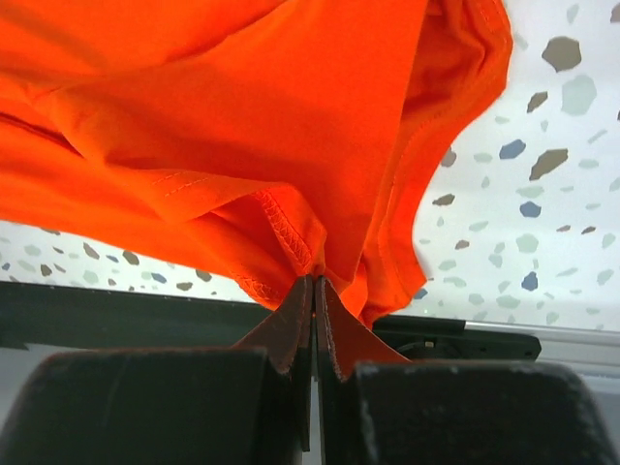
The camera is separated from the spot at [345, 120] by 0.21 m.
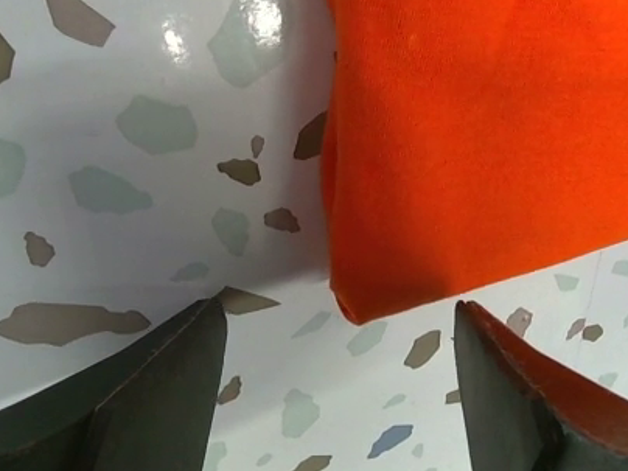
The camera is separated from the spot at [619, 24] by 0.14 m.
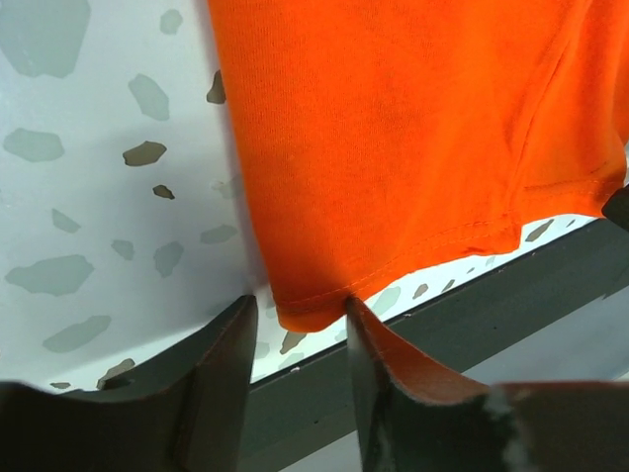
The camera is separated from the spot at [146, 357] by 0.14 m.
